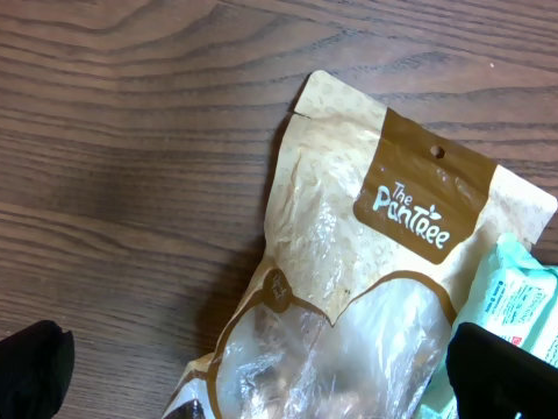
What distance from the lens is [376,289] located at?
0.636 feet

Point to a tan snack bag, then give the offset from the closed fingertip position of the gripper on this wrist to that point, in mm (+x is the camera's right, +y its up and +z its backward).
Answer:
(362,268), offset (49, 6, -91)

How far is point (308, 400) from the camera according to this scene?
19.0 centimetres

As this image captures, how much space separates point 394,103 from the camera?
0.204 m

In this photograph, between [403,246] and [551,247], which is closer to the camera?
[403,246]

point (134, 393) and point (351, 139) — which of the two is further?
point (134, 393)

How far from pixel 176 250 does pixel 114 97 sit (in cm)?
8.9

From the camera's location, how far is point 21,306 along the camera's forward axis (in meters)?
0.208

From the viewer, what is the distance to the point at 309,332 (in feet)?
0.588

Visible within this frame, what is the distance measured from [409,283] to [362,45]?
0.411 feet

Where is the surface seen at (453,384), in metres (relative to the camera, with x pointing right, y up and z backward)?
(0.043, -0.043, -0.096)

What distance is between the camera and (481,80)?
0.206 meters

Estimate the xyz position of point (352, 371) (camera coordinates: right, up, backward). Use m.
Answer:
(0.037, -0.082, -0.194)

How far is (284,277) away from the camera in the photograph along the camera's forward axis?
179 millimetres

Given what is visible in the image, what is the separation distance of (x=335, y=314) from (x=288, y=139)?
8.7 cm

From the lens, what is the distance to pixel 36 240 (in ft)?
0.661

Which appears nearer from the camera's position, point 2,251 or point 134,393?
point 2,251

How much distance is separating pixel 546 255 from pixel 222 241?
0.185 metres
